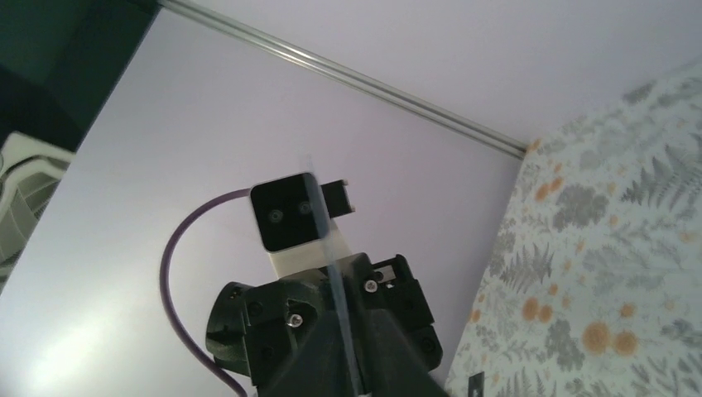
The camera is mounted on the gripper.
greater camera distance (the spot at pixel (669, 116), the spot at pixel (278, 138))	The spot at pixel (278, 138).
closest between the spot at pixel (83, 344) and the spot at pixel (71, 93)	The spot at pixel (83, 344).
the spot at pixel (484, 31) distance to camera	22 in.
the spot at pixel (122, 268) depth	29 in.
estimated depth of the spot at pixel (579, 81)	23 in.
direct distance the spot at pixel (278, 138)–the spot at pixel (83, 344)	23 in.
